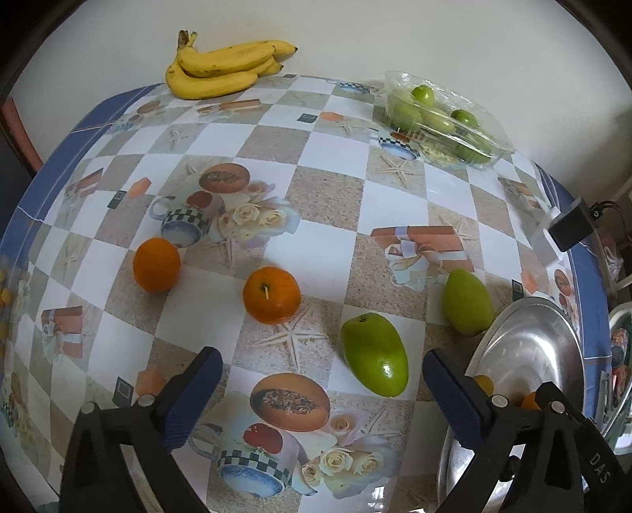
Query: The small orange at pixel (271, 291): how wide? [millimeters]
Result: 35
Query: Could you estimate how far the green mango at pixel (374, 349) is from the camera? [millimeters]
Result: 129
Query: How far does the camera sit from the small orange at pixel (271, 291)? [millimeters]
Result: 141
